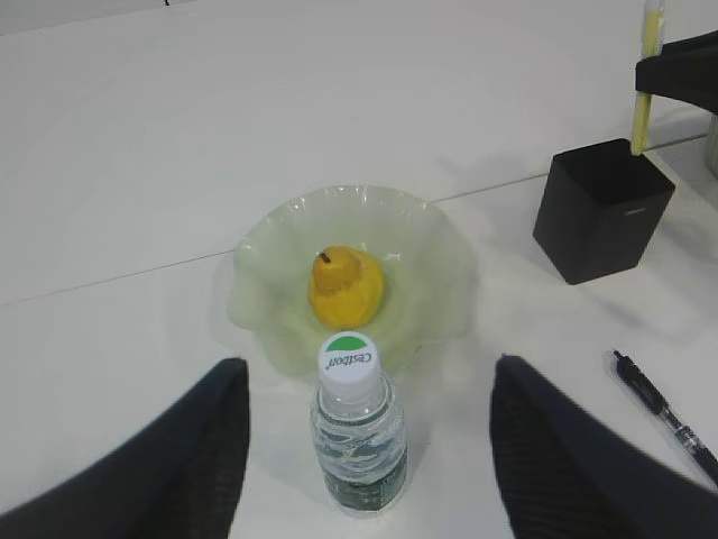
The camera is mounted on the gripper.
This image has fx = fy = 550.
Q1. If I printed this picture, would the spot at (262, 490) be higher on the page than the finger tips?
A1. nope

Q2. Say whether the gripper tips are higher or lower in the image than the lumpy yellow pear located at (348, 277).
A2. lower

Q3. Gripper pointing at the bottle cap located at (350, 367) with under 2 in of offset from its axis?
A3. nope

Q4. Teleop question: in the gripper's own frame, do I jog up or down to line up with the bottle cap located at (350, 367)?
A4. down

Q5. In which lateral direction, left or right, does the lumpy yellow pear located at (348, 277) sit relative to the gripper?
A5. left

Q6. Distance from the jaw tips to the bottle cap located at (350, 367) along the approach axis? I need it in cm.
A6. around 13.6 cm

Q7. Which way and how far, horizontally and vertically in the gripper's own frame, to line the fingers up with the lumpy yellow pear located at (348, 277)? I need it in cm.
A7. left: 1.4 cm / down: 11.1 cm

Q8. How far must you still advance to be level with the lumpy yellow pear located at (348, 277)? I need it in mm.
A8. around 315 mm

